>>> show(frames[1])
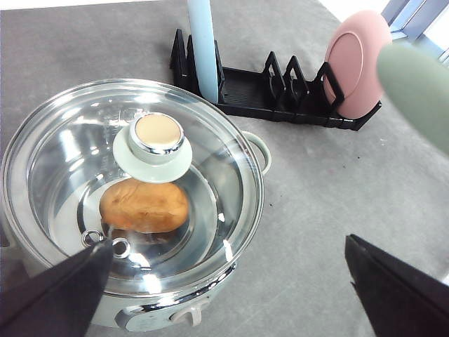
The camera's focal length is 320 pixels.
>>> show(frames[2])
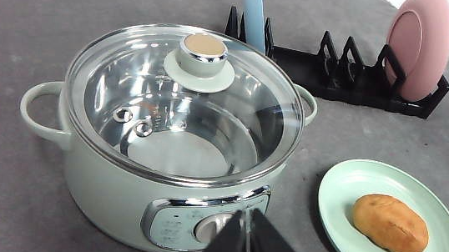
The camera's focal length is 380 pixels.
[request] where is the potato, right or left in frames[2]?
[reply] right
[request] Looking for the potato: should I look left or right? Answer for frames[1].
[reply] left
